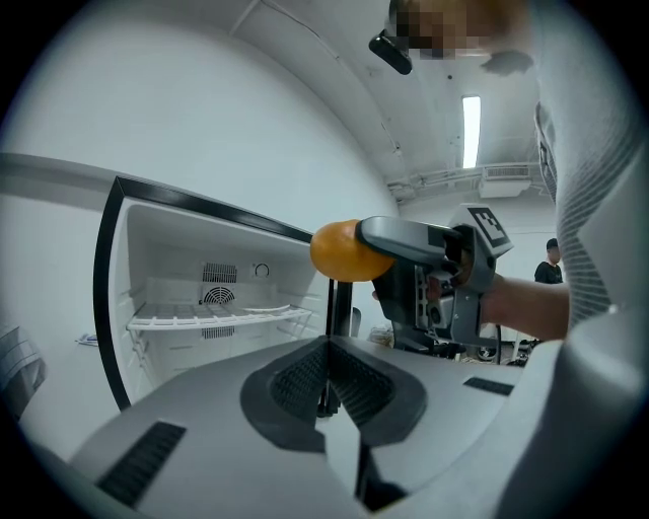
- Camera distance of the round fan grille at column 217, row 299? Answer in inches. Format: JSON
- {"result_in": 13.1}
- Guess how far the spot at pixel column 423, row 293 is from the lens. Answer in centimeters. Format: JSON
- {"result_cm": 14.8}
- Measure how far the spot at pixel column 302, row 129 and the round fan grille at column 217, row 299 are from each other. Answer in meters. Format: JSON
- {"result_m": 1.502}
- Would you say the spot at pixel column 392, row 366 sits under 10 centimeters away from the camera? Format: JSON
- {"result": true}
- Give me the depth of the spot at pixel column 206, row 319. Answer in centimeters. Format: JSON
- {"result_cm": 21.0}
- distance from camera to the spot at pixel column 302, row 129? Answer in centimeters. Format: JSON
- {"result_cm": 112.5}
